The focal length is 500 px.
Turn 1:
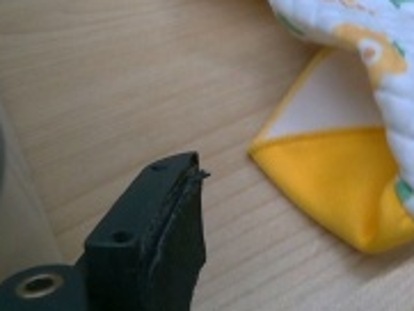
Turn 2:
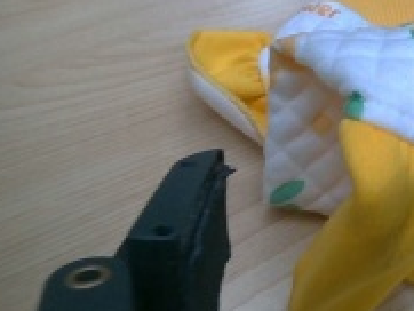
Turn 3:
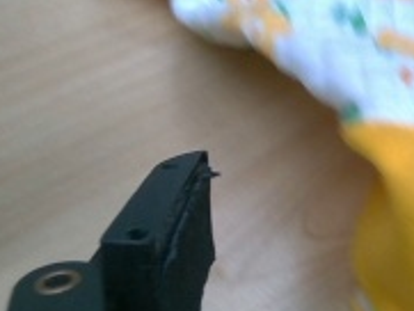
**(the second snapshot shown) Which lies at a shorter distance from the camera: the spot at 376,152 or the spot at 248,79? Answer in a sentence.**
Of the two, the spot at 376,152 and the spot at 248,79, the one nearest the camera is the spot at 376,152.

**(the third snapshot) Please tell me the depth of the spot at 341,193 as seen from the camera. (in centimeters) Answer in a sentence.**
The picture puts the spot at 341,193 at a depth of 18.3 cm.

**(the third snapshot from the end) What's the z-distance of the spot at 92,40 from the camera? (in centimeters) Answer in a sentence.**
The range from the camera to the spot at 92,40 is 23.6 cm.

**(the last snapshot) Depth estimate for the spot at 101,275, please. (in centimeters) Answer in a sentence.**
Relative to the camera, the spot at 101,275 sits at a depth of 7.1 cm.

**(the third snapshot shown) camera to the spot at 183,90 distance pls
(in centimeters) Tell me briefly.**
The spot at 183,90 is at a depth of 21.3 cm.

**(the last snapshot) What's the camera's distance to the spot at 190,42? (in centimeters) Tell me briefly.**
The spot at 190,42 is at a depth of 22.9 cm.

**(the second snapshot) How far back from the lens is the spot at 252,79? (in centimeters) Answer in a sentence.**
Seen from the camera, the spot at 252,79 lies at a depth of 19.7 cm.

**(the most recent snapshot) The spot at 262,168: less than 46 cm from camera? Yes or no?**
yes

